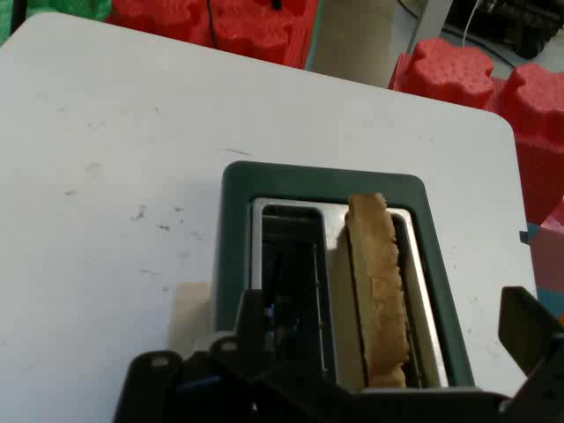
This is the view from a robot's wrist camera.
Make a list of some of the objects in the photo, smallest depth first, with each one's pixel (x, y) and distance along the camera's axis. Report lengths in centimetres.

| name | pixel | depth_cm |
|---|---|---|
| bread slice | [382, 315] | 22.0 |
| red foam block | [531, 100] | 78.3 |
| red foam block | [252, 28] | 87.7 |

